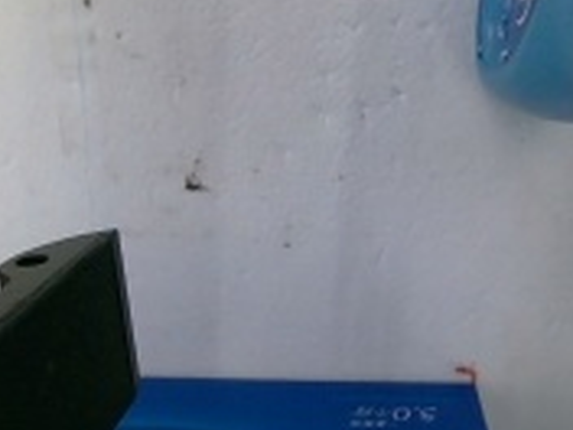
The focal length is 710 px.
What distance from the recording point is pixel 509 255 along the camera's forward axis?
274 mm

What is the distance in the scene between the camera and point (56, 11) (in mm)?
277

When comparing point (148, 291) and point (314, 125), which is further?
point (148, 291)

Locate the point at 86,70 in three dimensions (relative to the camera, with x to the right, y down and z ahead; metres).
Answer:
(-0.072, -0.053, 0.280)

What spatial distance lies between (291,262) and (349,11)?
0.099 meters

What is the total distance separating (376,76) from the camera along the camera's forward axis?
26.6 centimetres

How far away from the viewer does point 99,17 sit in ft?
0.904

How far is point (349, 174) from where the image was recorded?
0.276m

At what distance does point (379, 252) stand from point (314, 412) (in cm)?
6.7

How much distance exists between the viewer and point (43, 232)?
29.7cm

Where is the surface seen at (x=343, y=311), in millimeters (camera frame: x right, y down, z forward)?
(24, 39, 288)

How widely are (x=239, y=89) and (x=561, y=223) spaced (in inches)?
5.34

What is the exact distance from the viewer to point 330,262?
28.4 cm

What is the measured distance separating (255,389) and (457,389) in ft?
0.270

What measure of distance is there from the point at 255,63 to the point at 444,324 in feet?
0.415

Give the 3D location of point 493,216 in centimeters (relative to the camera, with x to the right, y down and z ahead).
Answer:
(8.2, 0.1, 27.2)

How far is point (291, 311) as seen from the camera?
291mm

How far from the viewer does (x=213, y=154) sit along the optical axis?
11.06 inches

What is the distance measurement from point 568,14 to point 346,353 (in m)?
0.188

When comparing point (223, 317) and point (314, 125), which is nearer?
point (314, 125)
